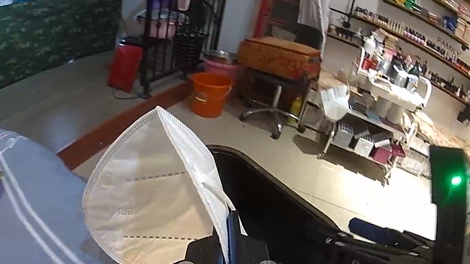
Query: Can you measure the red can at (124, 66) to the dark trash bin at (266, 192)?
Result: Approximately 1.5 meters.
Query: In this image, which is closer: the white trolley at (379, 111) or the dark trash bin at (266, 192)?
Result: The dark trash bin.
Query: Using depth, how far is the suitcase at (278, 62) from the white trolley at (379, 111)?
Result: Around 0.7 meters, point to point.
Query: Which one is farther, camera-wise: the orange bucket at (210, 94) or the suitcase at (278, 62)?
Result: the orange bucket
